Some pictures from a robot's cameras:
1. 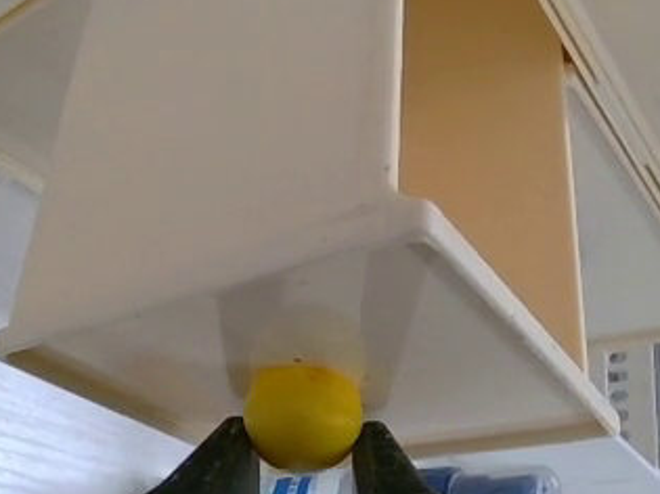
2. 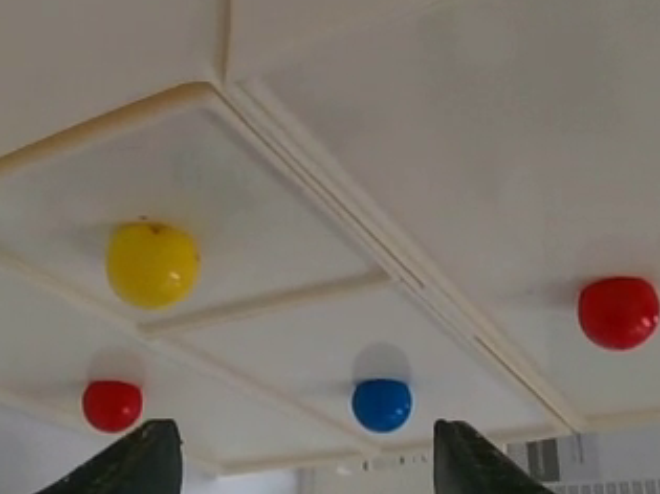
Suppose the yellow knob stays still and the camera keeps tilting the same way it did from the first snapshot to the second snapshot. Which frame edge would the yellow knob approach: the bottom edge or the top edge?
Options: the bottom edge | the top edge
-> the top edge
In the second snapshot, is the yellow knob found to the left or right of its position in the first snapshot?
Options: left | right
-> left
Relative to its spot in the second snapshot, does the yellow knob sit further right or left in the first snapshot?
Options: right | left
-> right
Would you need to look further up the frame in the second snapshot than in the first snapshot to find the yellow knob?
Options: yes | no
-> yes
